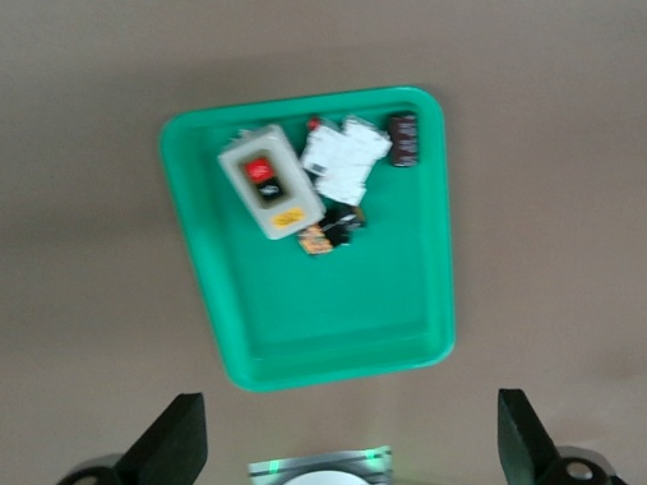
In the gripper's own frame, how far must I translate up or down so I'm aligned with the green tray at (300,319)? down 9.7 centimeters
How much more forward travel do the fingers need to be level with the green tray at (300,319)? 40.4 centimeters
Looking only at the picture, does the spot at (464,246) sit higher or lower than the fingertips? higher
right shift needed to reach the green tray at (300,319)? no
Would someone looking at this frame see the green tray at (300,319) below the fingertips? no
